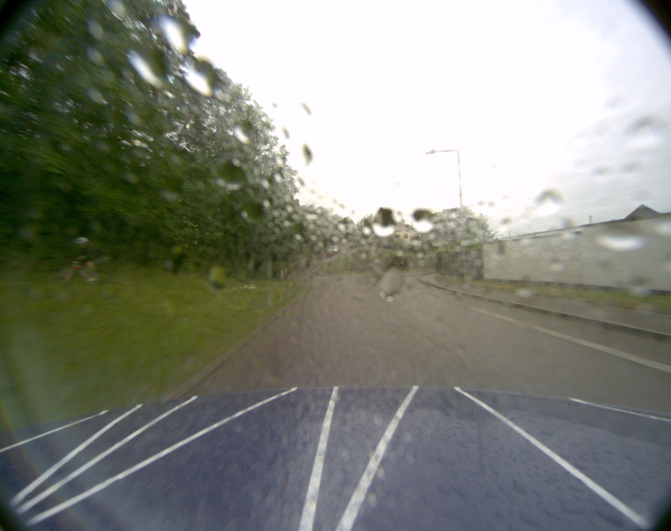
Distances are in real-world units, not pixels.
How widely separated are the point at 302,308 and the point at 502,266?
36.7 feet

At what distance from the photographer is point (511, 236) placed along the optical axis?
2908 cm

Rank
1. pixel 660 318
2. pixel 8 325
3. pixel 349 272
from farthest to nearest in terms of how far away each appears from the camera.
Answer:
pixel 349 272, pixel 660 318, pixel 8 325

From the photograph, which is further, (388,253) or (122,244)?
(388,253)

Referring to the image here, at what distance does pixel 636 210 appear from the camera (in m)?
32.5

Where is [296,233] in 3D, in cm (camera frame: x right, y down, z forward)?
(-386, -330, 2249)

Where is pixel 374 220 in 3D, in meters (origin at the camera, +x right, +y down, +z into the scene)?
(8.80, -10.89, 54.46)

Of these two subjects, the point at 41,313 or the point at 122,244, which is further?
the point at 122,244

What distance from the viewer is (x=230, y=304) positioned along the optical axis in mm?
7740

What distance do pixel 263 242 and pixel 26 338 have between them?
571 inches

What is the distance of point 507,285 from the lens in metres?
11.8

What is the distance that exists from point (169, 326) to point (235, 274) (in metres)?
11.2

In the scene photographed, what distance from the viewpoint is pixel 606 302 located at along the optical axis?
6661 mm

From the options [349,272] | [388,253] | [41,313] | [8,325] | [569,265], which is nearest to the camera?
[8,325]

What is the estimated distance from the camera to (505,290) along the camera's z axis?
1054cm

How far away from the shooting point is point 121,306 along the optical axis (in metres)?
5.34

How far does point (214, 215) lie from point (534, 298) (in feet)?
53.0

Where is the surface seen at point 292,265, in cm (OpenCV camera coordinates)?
(-908, -60, 4825)

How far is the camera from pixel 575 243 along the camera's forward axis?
9.13 metres

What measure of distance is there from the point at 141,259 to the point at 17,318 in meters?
7.57

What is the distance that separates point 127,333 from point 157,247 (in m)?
7.98

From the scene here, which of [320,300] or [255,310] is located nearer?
[255,310]

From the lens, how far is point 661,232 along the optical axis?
660 cm
